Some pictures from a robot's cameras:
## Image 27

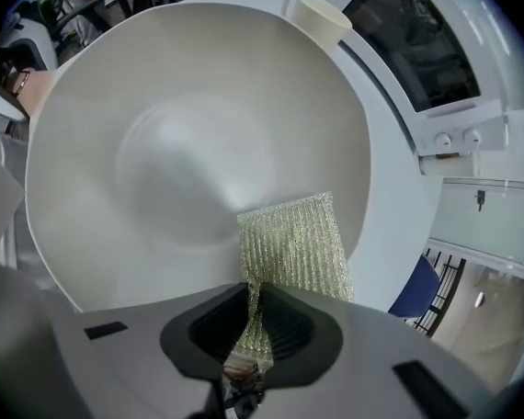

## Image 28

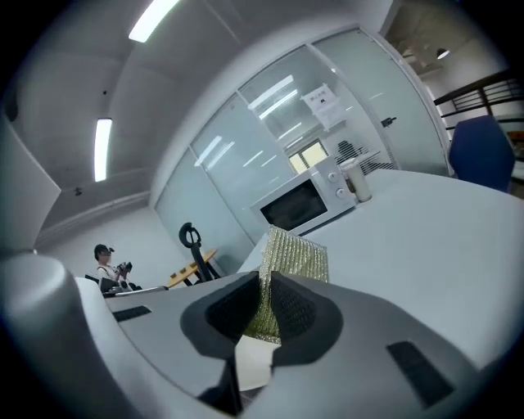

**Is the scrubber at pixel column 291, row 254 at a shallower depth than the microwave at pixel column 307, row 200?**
yes

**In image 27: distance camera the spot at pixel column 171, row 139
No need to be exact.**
approx. 12 centimeters

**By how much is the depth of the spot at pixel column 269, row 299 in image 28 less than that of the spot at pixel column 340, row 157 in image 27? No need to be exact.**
3 centimeters

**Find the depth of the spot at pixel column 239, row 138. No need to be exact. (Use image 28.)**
approx. 145 centimeters

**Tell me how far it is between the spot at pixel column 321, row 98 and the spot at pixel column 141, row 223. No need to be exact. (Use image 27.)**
approx. 23 centimeters

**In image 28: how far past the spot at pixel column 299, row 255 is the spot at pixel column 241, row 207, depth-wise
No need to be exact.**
approx. 160 centimeters

